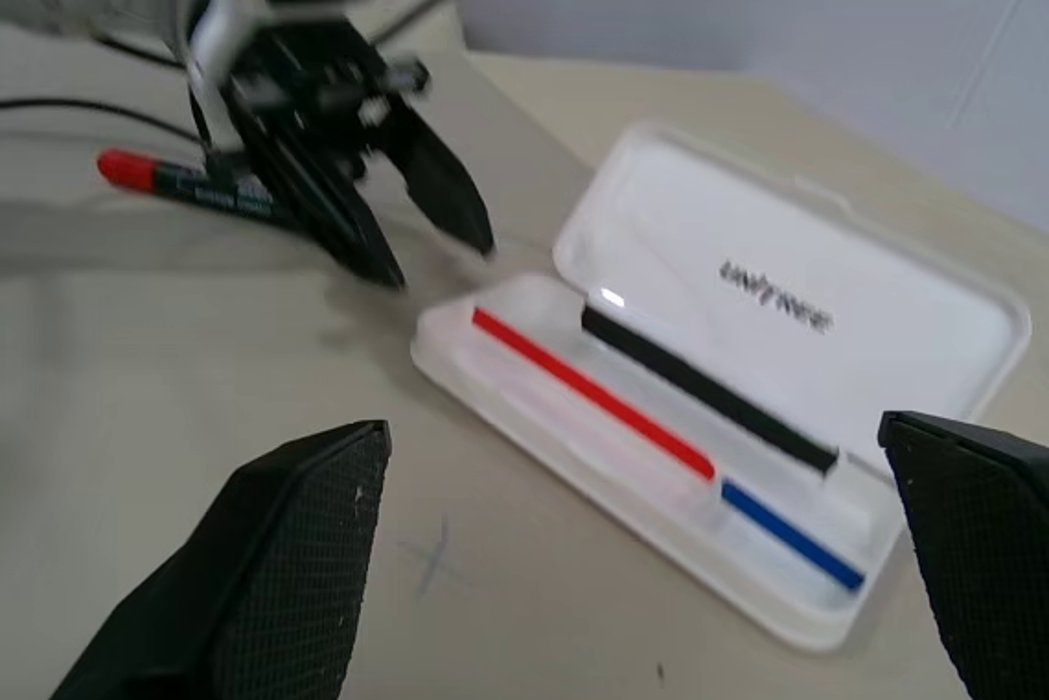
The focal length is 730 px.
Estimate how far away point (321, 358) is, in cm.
29.7
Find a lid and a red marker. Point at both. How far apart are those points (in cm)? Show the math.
Lid: pixel (746, 273), depth ~ 30.1 cm
Red marker: pixel (129, 172), depth ~ 34.8 cm
Offset across the image ~ 29.4 cm
Depth offset = 34.8 - 30.1 = 4.7 cm
Straight-line distance = sqrt(offset across the image**2 + depth offset**2) = sqrt(29.4**2 + 4.7**2) = 29.8 cm
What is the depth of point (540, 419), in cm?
27.5
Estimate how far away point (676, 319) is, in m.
0.308
